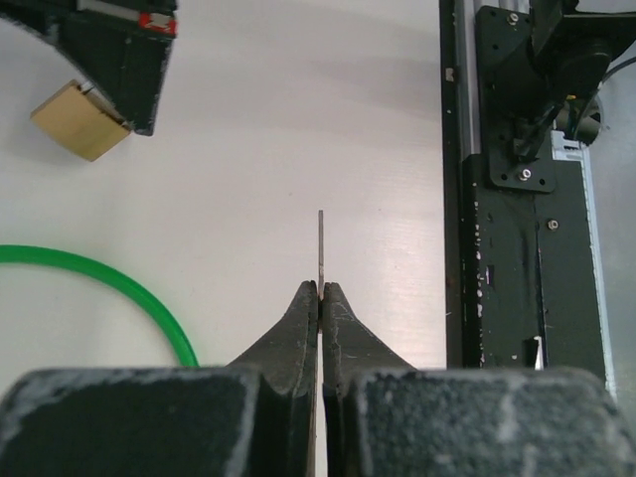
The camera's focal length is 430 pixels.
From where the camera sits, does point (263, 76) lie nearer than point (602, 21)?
No
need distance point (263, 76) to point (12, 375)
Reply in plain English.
Point (263, 76) and point (12, 375) are 30.1 centimetres apart.
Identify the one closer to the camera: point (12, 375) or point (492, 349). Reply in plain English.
Of the two, point (12, 375) and point (492, 349), the one nearest the camera is point (12, 375).
